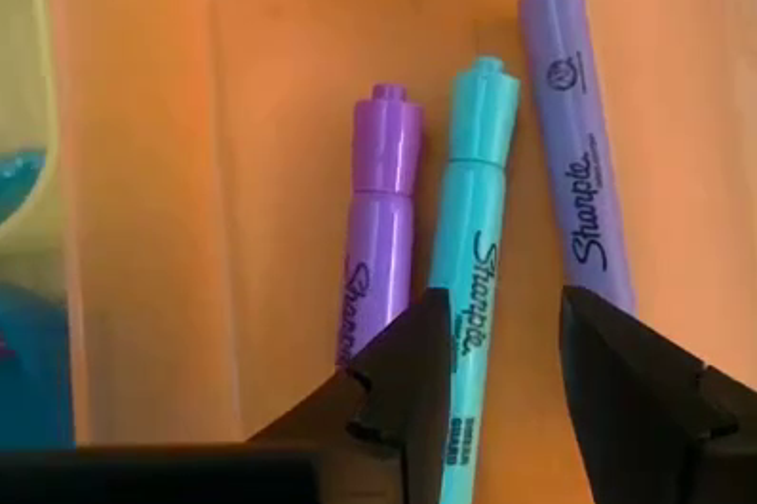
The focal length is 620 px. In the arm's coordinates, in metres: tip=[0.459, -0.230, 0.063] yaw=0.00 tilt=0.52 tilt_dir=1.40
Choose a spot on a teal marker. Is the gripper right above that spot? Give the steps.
Teal marker: pixel (465, 271)
Spot straight below the gripper: (465, 310)
Gap right in the image ≈ 0.000 m
Gap up in the image ≈ 0.010 m
Image right, in the arm's axes = (cos(yaw), sin(yaw)) = (cos(0.00), sin(0.00)) = (1.000, 0.000)
Image up, in the arm's axes = (-sin(yaw), cos(yaw)) = (0.000, 1.000)
Move = gap right × image right + gap up × image up = 0.000 × (1.000, 0.000) + 0.010 × (0.000, 1.000) = (0.000, 0.010) m
New position = tip + move = (0.459, -0.230) + (0.000, 0.010) = (0.459, -0.220) m
Distance to move = √(0.000² + 0.010²) = 0.010 m
Lined up (within 0.02 m)? 0.010 < 0.02, so yes
